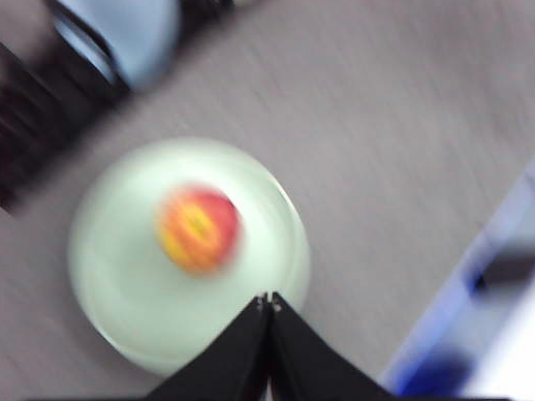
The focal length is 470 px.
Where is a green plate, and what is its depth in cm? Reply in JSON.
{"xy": [160, 313], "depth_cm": 41.7}
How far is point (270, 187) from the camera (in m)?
0.45
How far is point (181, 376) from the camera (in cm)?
8.6
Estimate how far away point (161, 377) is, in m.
0.40
